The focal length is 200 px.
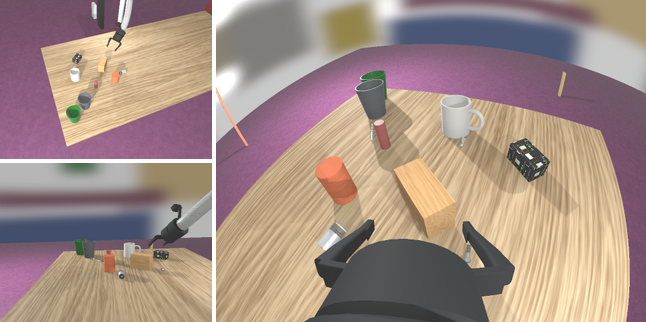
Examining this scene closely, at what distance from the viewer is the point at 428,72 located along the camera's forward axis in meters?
2.652

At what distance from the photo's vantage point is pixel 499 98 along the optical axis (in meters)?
1.943

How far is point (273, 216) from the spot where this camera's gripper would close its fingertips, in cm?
37.6

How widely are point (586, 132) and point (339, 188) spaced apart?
0.637 m

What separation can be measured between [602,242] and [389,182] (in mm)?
420

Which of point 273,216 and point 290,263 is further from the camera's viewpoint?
point 273,216

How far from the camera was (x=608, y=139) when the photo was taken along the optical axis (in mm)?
1362

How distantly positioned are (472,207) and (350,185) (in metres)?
0.219

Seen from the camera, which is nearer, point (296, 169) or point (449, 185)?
point (449, 185)

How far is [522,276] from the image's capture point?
222 millimetres

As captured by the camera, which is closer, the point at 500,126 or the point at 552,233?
the point at 552,233

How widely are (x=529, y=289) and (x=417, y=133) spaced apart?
1.322ft

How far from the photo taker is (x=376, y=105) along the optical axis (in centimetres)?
51.3

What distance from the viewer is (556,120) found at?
48.2 cm

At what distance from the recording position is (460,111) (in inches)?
15.70

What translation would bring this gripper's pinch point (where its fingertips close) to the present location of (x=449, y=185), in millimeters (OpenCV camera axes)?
(45, -11, 194)

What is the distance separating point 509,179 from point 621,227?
26.3 cm

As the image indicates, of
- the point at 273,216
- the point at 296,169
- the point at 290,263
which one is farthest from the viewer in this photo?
the point at 296,169

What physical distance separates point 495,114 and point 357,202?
16.35 inches

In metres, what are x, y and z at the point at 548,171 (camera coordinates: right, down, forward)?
(0.245, 0.022, 0.355)

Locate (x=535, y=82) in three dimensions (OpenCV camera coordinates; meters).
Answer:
(1.438, -1.092, 2.287)

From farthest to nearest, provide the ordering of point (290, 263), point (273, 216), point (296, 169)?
point (296, 169) → point (273, 216) → point (290, 263)

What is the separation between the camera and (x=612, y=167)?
337mm

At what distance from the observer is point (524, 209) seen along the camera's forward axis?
0.301 metres

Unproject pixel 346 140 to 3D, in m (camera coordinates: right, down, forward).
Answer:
(-0.226, -0.055, 0.485)

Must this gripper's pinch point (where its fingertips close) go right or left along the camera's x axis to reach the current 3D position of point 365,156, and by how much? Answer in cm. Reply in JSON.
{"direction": "left", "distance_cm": 13.9}

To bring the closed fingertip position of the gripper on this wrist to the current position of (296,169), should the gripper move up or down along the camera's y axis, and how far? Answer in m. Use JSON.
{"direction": "up", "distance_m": 0.035}
